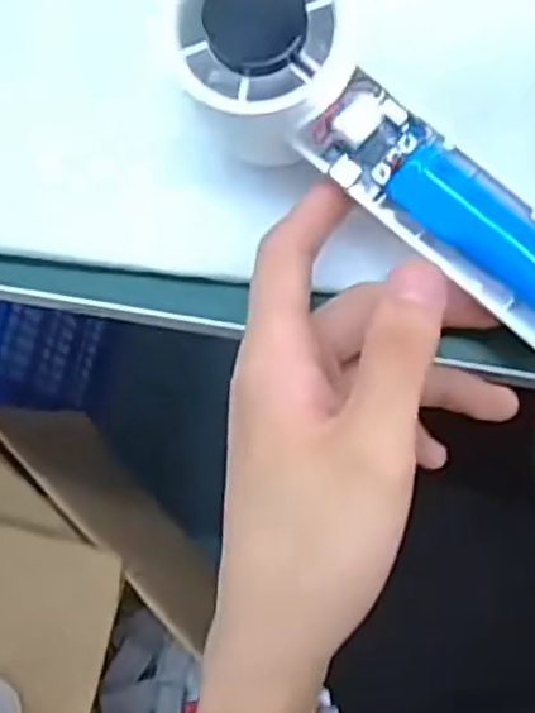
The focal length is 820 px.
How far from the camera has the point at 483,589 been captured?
0.47 meters

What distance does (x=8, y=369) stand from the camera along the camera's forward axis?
2.743ft

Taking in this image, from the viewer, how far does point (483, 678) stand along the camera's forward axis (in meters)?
0.46

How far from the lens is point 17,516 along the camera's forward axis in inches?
29.62

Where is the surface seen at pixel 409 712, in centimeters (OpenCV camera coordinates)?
(8.2, 20.3, 46.1)

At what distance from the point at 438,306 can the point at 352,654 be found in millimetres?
304

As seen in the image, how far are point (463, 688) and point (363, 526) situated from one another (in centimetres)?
30.4

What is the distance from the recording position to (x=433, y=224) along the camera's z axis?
249 mm

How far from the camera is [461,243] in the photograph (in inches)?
9.75

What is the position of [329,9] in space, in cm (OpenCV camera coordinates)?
(1.9, -10.2, 24.2)

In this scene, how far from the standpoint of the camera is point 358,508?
208mm

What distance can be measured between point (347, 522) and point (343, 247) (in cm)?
11.4

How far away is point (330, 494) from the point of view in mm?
210

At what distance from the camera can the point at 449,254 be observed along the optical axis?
251 millimetres

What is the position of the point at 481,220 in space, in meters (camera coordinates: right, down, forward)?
(0.064, -0.041, 0.243)
